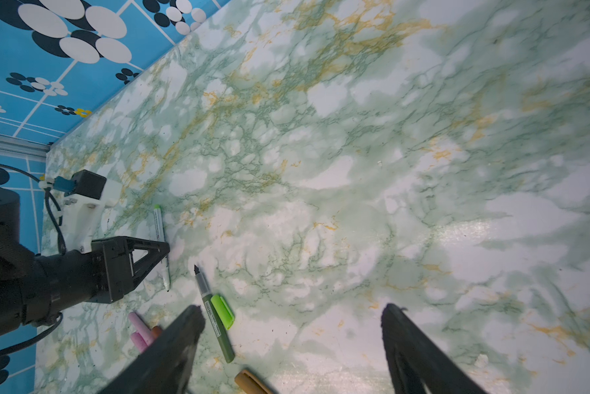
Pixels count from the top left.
> If you want to line up with the pink pen at pixel (145, 332), is it a left or a right move?
Options: left | right
left
> How far forward of the tool tip is the pink pen at pixel (145, 332), along the tool axis?
Options: 30.9 cm | 7.4 cm | 15.1 cm | 3.6 cm
15.1 cm
